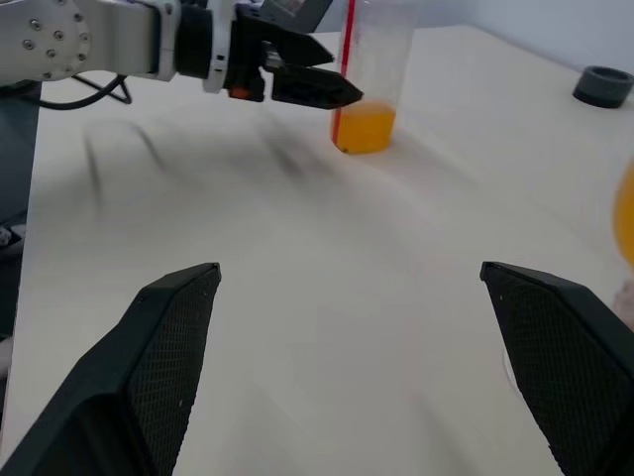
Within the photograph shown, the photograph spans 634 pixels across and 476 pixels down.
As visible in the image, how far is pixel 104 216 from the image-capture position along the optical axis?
0.947 ft

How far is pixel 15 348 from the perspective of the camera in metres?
0.211

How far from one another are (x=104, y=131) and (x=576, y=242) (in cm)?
42.6

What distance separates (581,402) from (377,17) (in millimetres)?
307

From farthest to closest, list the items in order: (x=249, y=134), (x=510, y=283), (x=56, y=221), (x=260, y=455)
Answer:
1. (x=249, y=134)
2. (x=56, y=221)
3. (x=260, y=455)
4. (x=510, y=283)

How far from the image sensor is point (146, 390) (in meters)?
0.063

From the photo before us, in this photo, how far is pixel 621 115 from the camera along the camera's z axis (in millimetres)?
502

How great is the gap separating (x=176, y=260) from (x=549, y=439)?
0.761 ft

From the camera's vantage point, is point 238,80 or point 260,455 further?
point 238,80

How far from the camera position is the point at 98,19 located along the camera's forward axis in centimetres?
25.2

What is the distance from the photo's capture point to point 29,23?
0.231m

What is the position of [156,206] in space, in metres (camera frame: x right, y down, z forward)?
(-0.118, -0.024, 0.301)

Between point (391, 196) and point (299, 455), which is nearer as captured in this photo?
point (299, 455)

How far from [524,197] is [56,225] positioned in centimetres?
37.6

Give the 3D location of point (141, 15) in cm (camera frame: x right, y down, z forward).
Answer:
(-11.4, -15.0, 26.2)

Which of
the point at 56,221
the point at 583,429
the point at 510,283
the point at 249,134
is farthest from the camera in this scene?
the point at 249,134

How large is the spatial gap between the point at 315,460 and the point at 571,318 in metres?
0.138

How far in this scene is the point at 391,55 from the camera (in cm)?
32.4

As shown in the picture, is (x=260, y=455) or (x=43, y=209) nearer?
(x=260, y=455)

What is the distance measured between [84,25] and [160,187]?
120 mm

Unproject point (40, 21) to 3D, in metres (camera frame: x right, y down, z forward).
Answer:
(-0.162, -0.130, 0.233)

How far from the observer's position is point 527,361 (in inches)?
3.27

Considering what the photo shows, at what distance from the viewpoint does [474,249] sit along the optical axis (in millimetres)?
285
